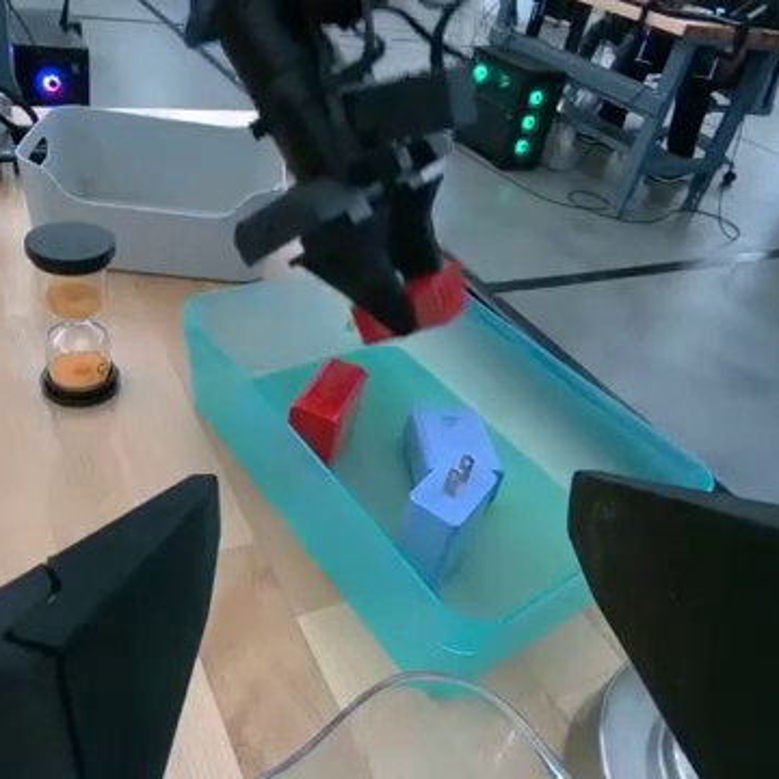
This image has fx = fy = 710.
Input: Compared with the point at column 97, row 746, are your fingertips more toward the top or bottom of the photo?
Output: Top.
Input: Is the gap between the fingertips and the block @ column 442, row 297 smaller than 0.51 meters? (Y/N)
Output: Y.
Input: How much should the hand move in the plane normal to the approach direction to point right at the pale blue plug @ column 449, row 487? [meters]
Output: Right 0.042 meters, down 0.106 meters.
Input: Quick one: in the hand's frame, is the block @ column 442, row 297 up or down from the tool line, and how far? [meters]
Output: Down 0.040 meters.
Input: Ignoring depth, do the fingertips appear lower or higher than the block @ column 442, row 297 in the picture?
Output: Lower.
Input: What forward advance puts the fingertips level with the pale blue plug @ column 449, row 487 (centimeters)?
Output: 19.9 centimeters.
